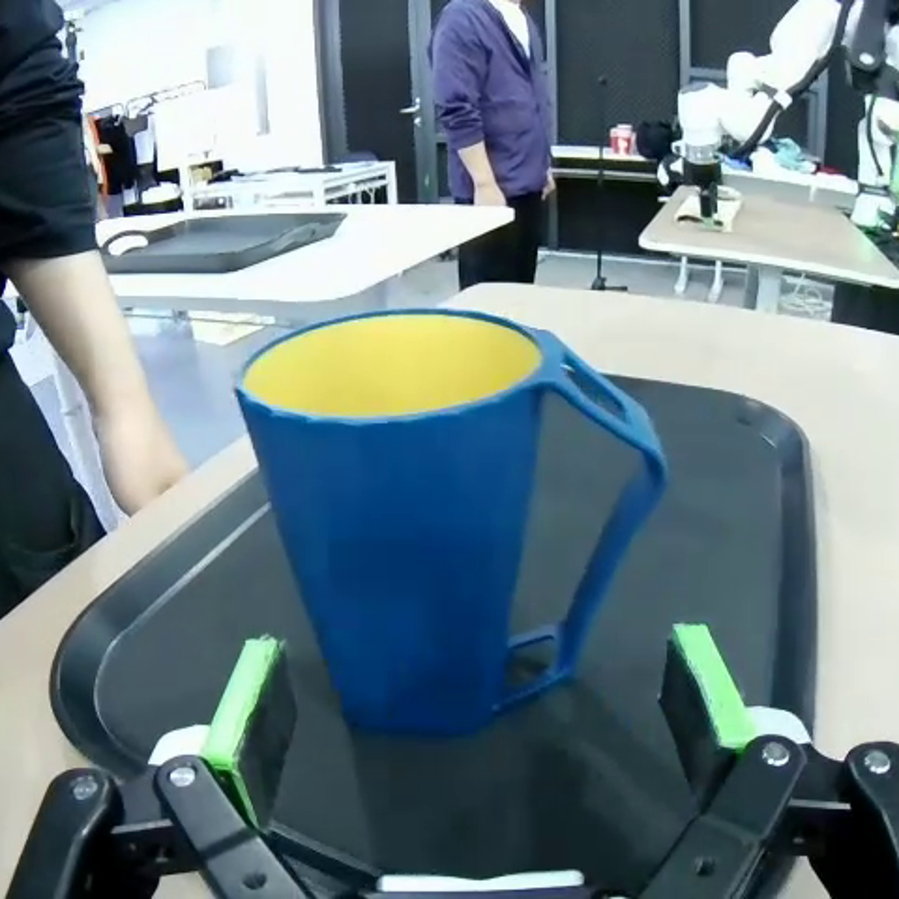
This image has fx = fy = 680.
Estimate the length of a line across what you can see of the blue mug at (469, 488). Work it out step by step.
Real size ≈ 13.2 cm
Endpoints: (410, 309), (538, 693)
Size in pixels = √((538 − 410)² + (693 − 309)²) = 405 px
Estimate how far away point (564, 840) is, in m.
0.17
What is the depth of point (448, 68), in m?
1.56
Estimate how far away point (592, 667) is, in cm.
23.0
